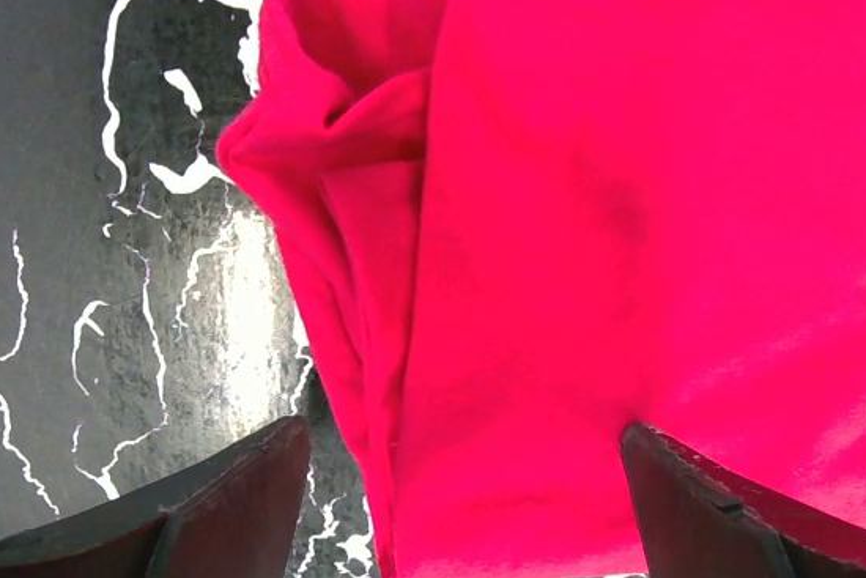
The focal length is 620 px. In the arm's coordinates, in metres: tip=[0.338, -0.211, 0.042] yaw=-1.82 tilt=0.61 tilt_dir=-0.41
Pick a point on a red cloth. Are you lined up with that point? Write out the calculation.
Red cloth: at (575, 207)
Going straight down, the gripper lands at: (463, 422)
Gap right in the picture ≈ 0.028 m
Gap up in the picture ≈ 0.055 m
Picture right, in the arm's axes = (cos(yaw), sin(yaw)) = (cos(-1.82), sin(-1.82)) = (-0.247, -0.969)
Picture up, in the arm's axes = (-sin(yaw), cos(yaw)) = (0.969, -0.247)
Move = gap right × picture right + gap up × picture up = 0.028 × (-0.247, -0.969) + 0.055 × (0.969, -0.247) = (0.046, -0.041) m
New position = tip + move = (0.338, -0.211) + (0.046, -0.041) = (0.384, -0.252) m
Distance to move = √(0.046² + (-0.041)²) = 0.062 m
Lined up (within 0.02 m)? 0.062 ≥ 0.02, so no
